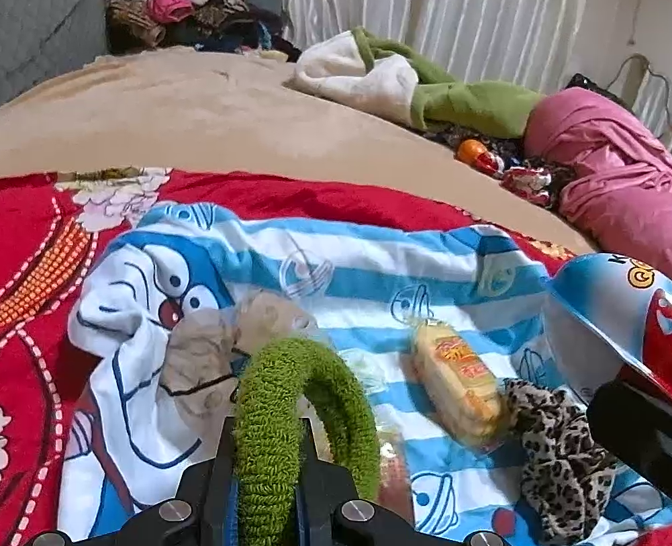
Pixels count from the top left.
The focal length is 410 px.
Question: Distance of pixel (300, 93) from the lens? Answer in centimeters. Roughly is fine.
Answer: The camera is 89 centimeters from pixel (300, 93).

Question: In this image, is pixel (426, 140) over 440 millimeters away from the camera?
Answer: Yes.

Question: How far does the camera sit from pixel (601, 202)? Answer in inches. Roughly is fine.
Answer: Approximately 23 inches.

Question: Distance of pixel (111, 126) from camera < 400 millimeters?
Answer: No.

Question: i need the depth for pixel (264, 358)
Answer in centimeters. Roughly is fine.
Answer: Estimated at 11 centimeters.

